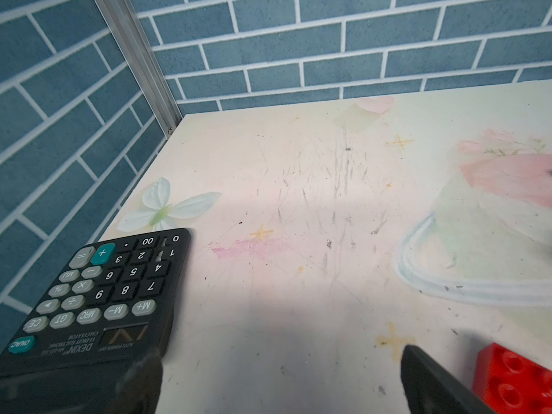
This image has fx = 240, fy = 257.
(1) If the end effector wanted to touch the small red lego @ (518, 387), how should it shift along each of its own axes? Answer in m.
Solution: 0.127 m right; 0.045 m down; 0.014 m forward
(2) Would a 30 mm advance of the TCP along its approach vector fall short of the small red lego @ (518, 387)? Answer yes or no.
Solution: no
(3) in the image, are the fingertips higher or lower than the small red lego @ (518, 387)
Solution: higher
